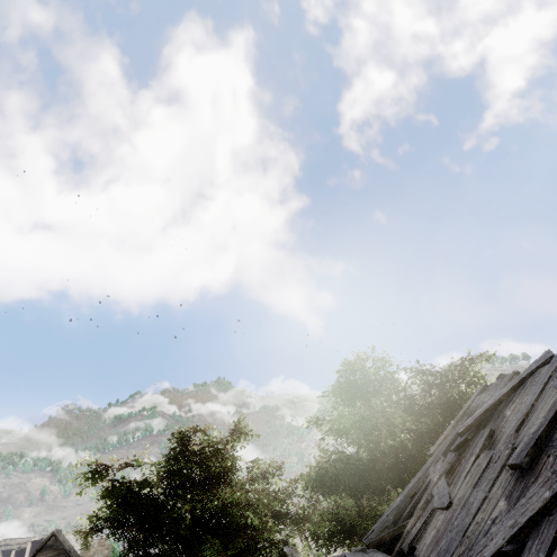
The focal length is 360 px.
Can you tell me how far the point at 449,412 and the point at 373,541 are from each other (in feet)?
29.8

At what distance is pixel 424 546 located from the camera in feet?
19.5

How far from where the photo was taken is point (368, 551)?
297 inches

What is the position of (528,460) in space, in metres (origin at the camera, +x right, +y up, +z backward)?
(3.31, -2.44, -4.82)

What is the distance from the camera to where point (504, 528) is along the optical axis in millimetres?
4130

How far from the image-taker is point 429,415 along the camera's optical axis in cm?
1403

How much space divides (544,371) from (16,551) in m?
64.7

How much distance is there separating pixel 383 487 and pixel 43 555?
79.3ft

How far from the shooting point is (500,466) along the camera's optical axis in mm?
5525

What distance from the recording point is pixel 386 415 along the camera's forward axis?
12815 mm

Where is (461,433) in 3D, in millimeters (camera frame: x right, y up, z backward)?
(3961, -3396, -7845)

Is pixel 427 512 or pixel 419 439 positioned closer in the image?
pixel 427 512

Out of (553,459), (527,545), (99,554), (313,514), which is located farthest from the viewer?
(99,554)

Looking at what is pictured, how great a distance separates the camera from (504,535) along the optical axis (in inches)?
159

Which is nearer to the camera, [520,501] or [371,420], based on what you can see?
[520,501]

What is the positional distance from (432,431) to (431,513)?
359 inches

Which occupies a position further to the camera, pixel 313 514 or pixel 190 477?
pixel 190 477

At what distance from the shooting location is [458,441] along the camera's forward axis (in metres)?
7.82

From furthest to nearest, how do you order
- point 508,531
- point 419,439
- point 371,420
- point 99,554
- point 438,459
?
point 99,554, point 419,439, point 371,420, point 438,459, point 508,531

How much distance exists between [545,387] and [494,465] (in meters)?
1.64

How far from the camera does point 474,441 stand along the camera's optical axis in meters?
7.37

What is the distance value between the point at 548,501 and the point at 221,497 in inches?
473

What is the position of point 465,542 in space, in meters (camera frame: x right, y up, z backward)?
(2.54, -3.63, -4.93)
